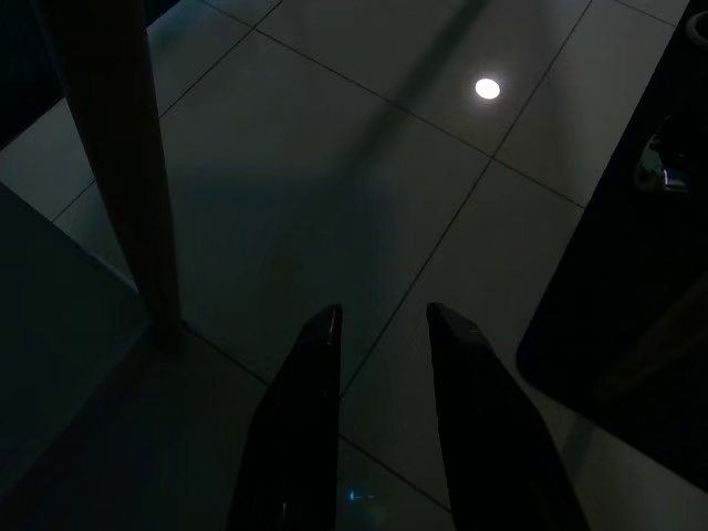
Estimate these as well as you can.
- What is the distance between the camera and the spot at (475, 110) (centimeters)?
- About 87.6cm from the camera.
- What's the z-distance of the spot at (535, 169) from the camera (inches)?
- It's roughly 33.1in from the lens.
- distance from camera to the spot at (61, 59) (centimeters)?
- I'd say 23.5cm.
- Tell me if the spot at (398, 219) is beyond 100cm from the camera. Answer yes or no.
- No
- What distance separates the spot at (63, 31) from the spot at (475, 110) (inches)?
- Close to 30.9in.
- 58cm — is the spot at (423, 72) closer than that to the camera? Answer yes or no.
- No
